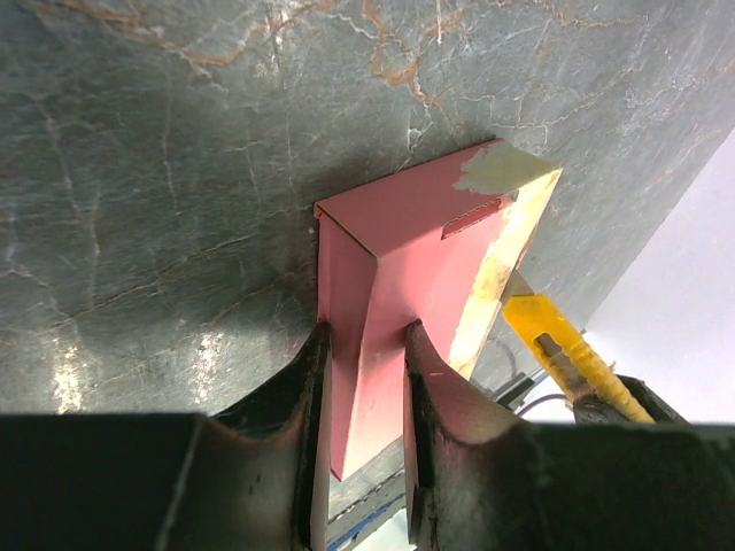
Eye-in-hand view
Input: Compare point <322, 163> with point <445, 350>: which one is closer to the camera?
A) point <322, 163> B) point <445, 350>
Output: A
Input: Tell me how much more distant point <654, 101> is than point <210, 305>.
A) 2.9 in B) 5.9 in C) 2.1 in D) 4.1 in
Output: B
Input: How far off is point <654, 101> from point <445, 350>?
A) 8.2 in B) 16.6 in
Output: A
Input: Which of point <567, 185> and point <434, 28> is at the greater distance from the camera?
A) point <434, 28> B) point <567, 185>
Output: B
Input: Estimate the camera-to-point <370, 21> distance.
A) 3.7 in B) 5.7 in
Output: A
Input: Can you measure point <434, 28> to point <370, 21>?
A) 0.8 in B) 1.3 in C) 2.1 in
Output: A
